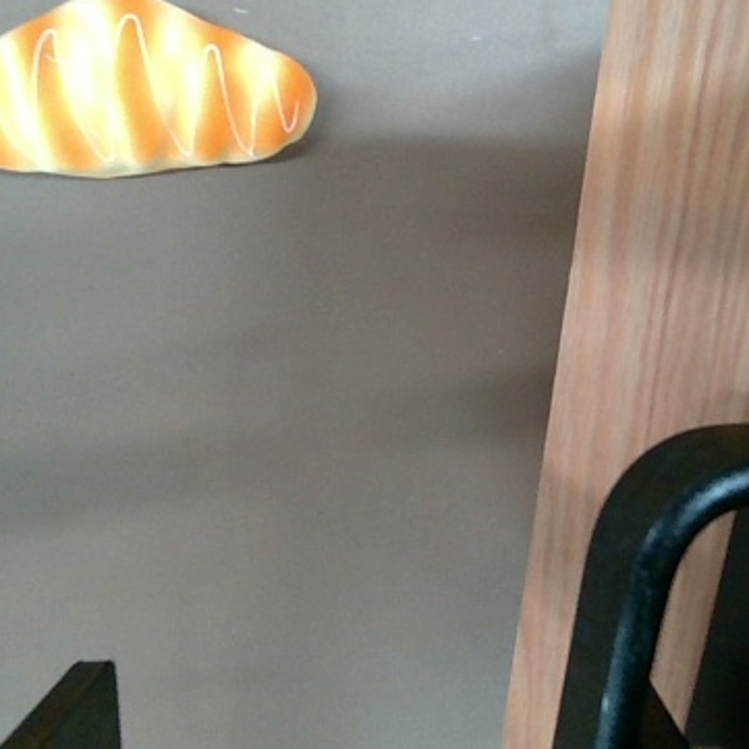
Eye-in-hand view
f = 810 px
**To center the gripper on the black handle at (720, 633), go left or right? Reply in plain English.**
To bring the tool in line with the black handle at (720, 633), nudge it right.

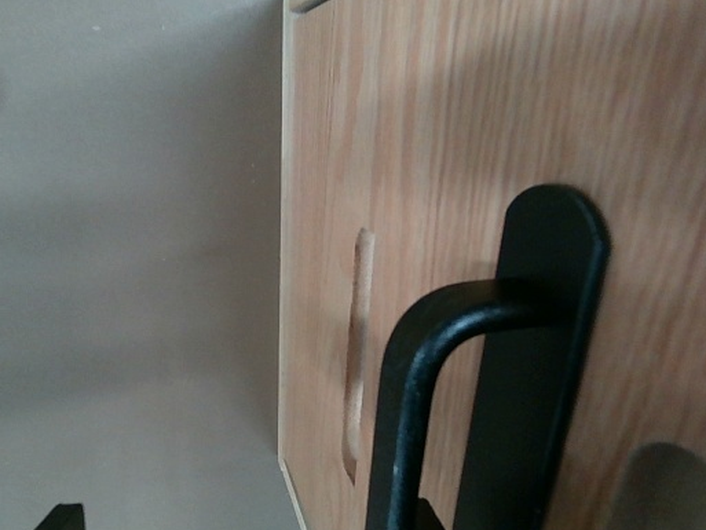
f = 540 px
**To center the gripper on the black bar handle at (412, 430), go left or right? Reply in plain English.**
To bring the tool in line with the black bar handle at (412, 430), nudge it right.

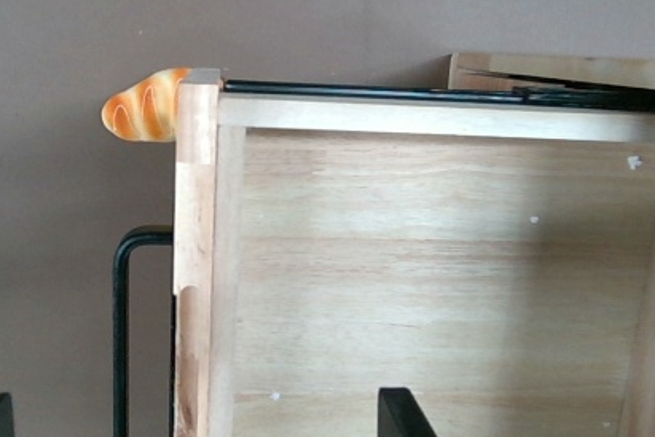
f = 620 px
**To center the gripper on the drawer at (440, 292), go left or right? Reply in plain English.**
To bring the tool in line with the drawer at (440, 292), nudge it right.

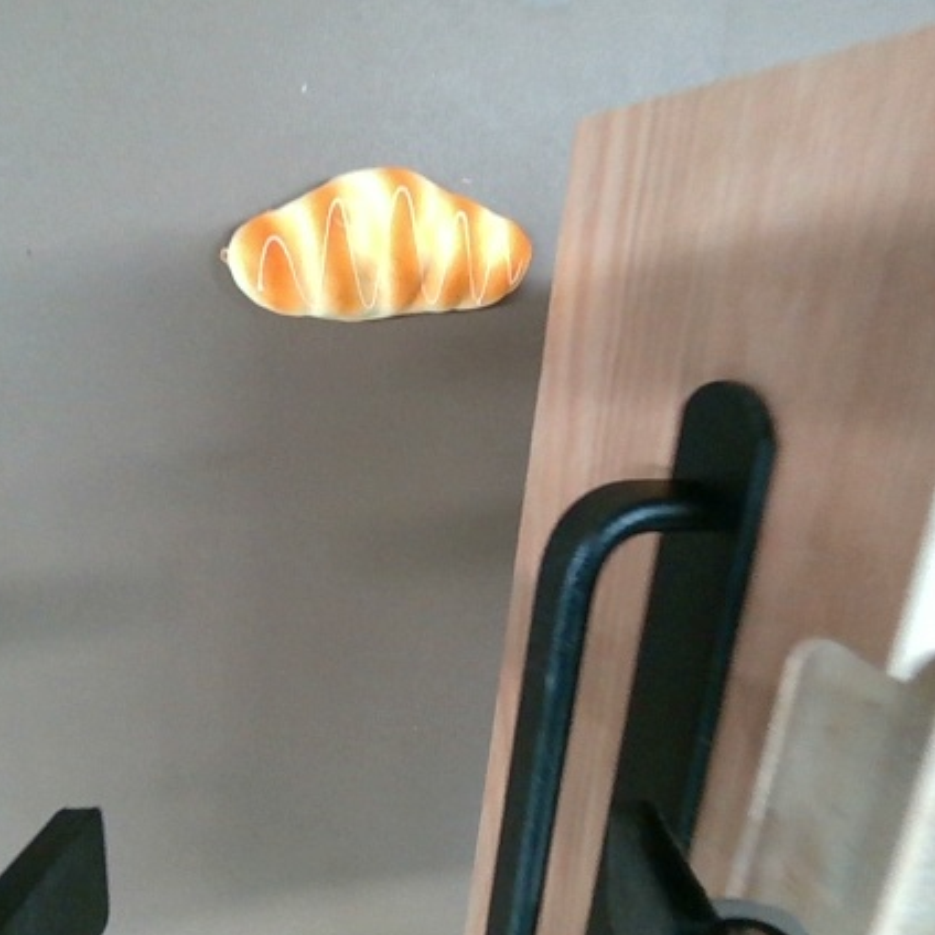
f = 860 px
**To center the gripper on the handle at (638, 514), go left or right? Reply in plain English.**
To bring the tool in line with the handle at (638, 514), nudge it right.

